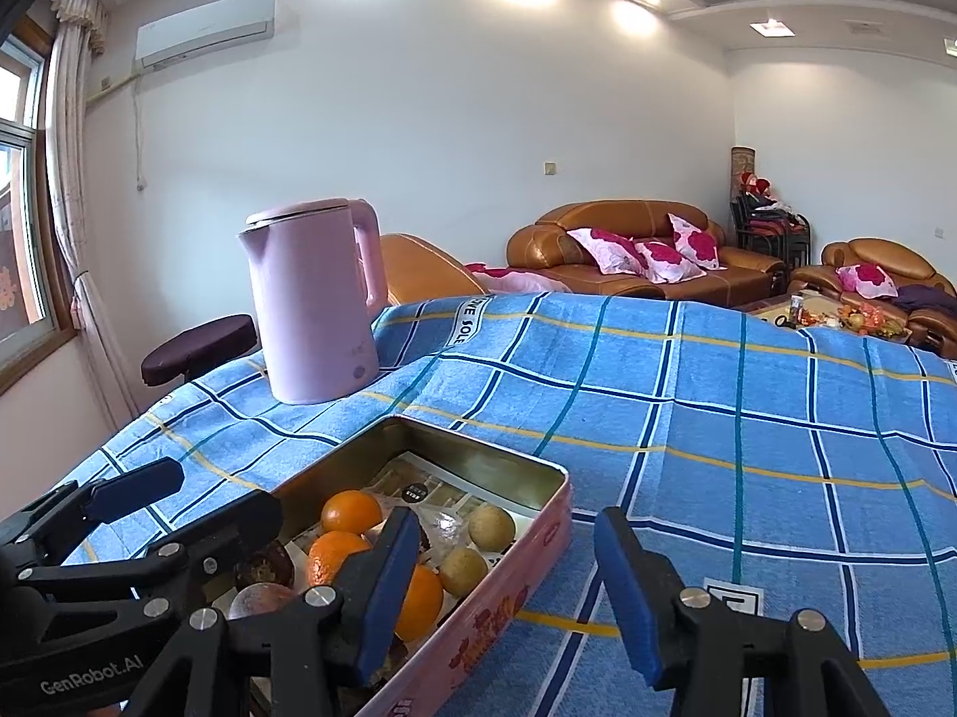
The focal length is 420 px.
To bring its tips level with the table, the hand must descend 0.090 meters.
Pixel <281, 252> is 0.163 meters above the table.
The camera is 0.186 meters above the table.
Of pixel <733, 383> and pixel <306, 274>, pixel <733, 383> is lower.
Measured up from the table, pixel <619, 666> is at 0.000 meters.
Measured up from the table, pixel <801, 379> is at 0.026 meters.
